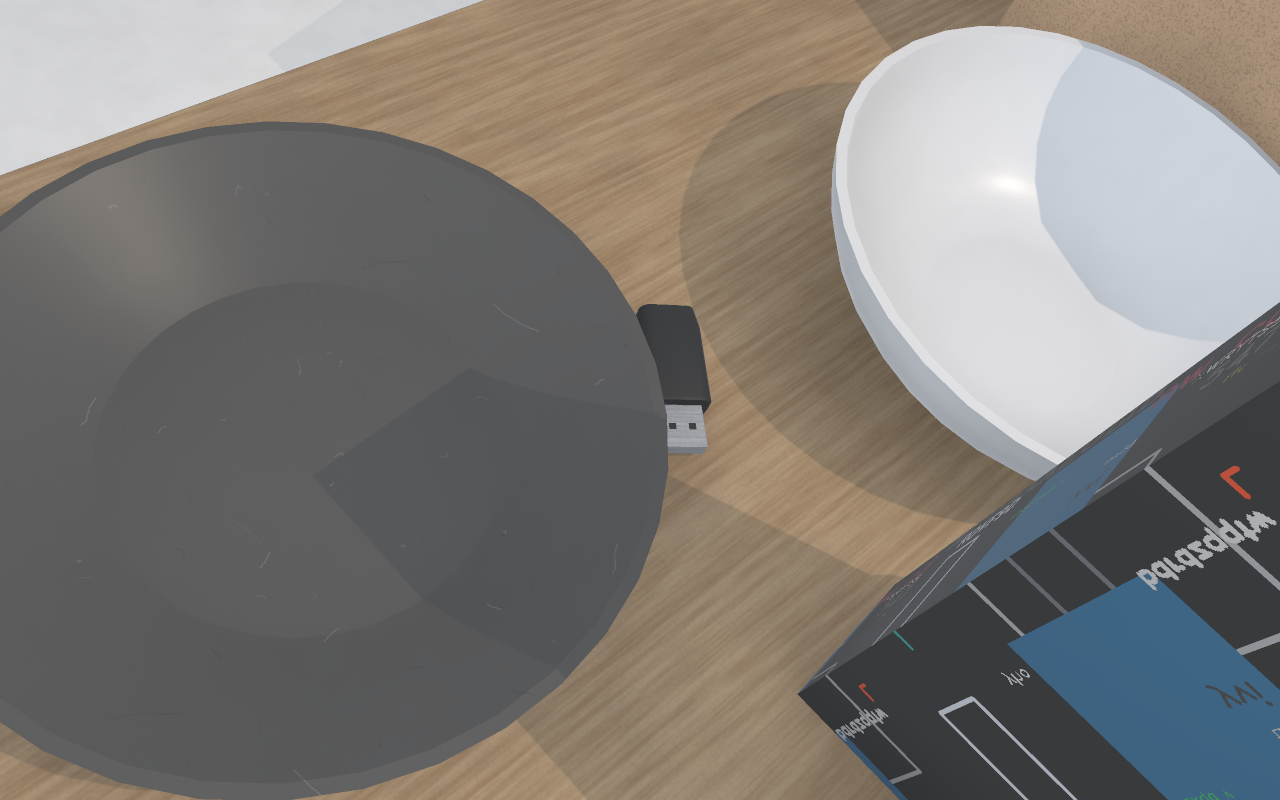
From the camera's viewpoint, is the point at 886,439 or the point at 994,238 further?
the point at 994,238

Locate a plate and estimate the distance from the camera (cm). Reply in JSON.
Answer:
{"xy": [306, 460], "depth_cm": 23.9}

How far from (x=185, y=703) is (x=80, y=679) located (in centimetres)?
1.9

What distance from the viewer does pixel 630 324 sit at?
0.255 metres

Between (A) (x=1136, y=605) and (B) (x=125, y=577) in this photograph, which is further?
(B) (x=125, y=577)

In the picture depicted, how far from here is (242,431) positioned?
238 mm

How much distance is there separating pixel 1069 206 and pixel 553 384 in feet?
0.617

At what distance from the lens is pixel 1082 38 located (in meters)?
0.357

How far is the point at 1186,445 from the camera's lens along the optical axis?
130mm

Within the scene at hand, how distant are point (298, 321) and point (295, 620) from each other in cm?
7.6

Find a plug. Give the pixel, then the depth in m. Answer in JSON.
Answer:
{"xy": [679, 373], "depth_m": 0.267}

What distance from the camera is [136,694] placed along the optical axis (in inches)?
7.74

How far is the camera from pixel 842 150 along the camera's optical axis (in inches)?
10.60

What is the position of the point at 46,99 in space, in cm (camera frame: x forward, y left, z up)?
(102.2, 58.5, 29.6)

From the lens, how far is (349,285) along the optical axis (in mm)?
264

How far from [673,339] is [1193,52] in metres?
0.196

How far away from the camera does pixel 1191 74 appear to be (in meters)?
0.328

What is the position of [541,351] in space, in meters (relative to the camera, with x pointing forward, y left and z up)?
(0.260, 0.025, 0.012)
